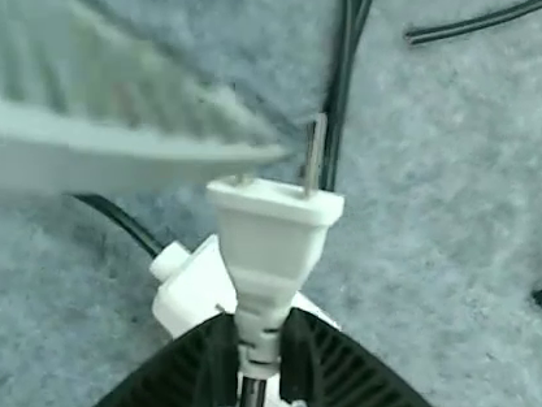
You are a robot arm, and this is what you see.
### Give me the depth of the white outlet at pixel (183, 280).
165 mm

### Under 44 mm from the camera, the white two-prong plug at pixel (273, 236)?
no

### Say the depth of pixel (503, 219).
192 mm

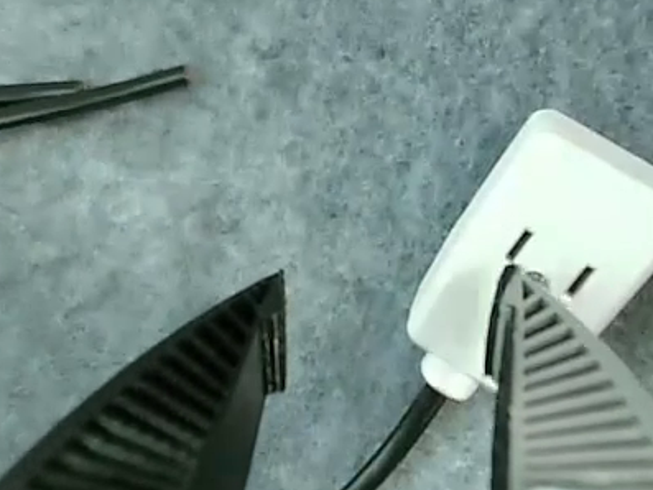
### Give me the depth of the white outlet socket at pixel (555, 235).
127 mm

### Under 220 mm from the camera, pixel (372, 112)?
yes

### Say the depth of pixel (543, 296).
119 mm

